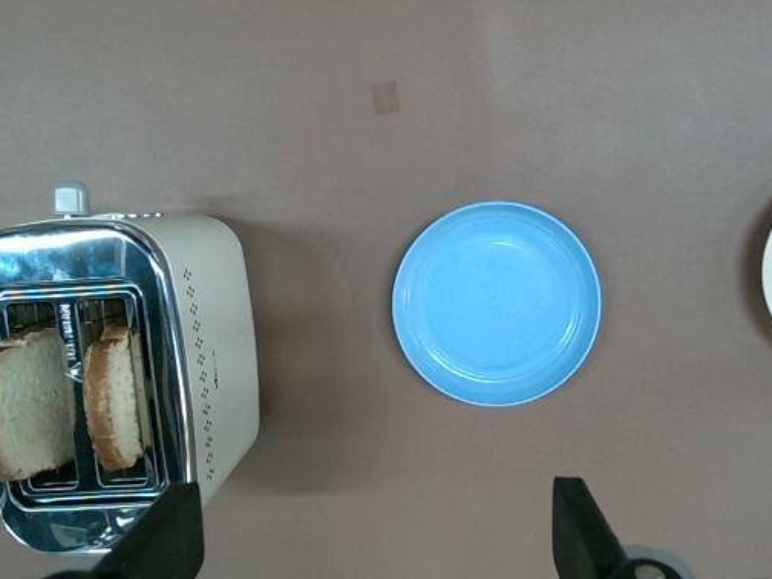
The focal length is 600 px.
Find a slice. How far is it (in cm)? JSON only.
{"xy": [17, 406], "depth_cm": 40.5}
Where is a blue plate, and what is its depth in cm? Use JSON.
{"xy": [497, 290], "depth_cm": 58.0}
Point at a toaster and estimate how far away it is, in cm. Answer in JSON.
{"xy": [163, 274], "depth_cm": 41.6}
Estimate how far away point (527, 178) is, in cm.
57.7
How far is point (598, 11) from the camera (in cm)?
55.7
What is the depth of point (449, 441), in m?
0.61
